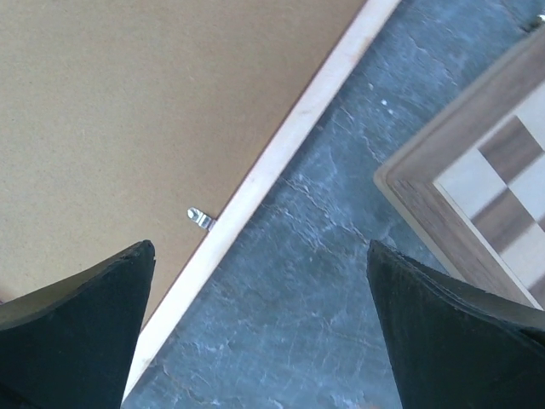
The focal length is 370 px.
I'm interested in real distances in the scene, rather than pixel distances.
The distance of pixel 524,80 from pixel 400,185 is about 9.6 centimeters.
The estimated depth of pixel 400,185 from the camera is 21.9 centimeters.
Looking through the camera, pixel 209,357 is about 24.4 centimeters away.
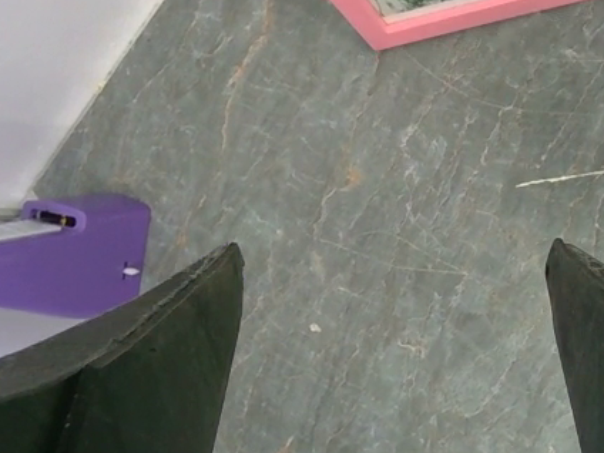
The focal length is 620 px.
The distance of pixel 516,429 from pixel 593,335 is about 35.9 centimeters.
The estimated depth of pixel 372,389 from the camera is 48.9 centimeters.
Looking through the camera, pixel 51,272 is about 54.8 centimeters away.
